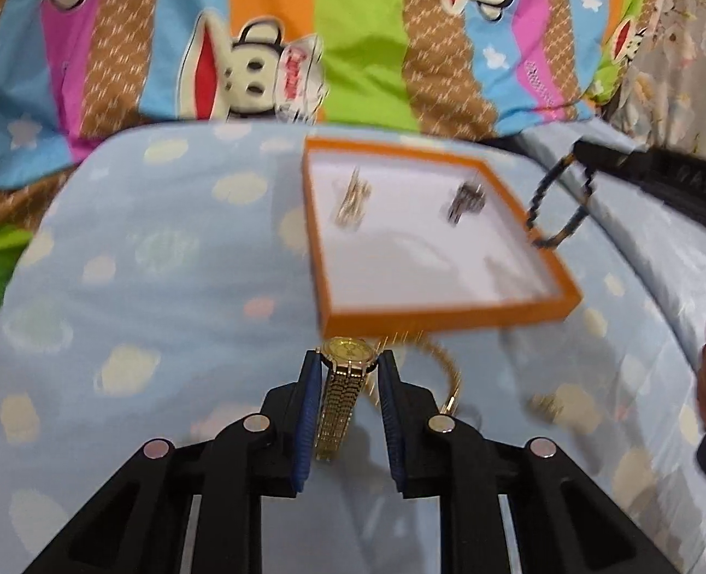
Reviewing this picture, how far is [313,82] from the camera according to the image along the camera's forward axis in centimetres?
42.7

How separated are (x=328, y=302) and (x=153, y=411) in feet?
0.380

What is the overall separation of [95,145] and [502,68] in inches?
28.17

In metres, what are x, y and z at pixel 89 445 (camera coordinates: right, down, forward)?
(-0.142, 0.089, 0.125)

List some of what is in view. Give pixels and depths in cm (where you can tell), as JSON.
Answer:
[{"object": "cushion", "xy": [157, 300], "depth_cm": 19.3}, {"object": "gold chain bracelet", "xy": [444, 363]}, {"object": "silver watch", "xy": [466, 201], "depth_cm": 31.7}, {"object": "gold watch", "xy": [346, 382], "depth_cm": 11.3}, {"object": "orange-rimmed white tray", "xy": [449, 319], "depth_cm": 19.9}]

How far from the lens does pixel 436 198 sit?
32.5 cm

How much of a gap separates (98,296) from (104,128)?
1.093 feet

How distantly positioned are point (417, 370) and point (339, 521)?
10.1cm

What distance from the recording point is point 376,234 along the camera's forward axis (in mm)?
270

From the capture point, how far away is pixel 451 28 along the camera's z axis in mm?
446

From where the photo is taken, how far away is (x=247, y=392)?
172 millimetres

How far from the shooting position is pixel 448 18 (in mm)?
442

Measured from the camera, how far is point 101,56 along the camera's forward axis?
30.2 cm

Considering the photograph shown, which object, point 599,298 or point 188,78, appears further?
point 188,78

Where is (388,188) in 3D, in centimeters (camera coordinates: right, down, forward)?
(3.5, -9.6, 31.7)

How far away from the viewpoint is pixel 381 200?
0.302 metres

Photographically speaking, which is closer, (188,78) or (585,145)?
(585,145)

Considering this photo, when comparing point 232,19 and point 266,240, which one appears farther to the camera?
point 232,19
